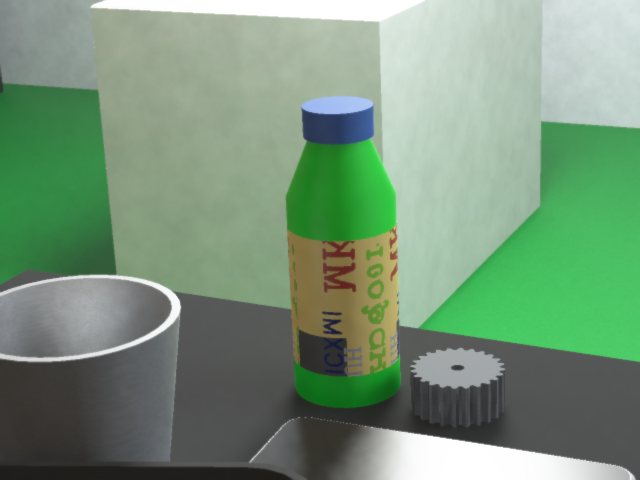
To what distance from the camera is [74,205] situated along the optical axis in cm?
290.2

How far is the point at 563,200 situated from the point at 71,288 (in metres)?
2.365

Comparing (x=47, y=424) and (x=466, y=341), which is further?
(x=466, y=341)

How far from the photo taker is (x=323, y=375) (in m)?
0.578

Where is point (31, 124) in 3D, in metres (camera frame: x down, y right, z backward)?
(-0.310, -0.773, -3.586)

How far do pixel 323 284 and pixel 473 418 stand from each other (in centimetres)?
8.4

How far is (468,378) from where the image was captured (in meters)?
0.562

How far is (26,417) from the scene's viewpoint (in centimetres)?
45.3

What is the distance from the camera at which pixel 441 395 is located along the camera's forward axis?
556 mm

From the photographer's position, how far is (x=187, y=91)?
6.866ft

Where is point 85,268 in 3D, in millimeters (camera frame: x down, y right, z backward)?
(54, -444, -2532)

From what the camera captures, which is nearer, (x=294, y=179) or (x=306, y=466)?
(x=306, y=466)

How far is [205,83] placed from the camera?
207.3 cm

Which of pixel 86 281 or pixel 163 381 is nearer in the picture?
pixel 163 381

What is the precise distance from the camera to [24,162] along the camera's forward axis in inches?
127.51

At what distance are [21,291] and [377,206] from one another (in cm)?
14.9

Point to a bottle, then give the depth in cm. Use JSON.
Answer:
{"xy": [343, 259], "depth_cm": 55.7}

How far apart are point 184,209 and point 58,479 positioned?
5.678ft
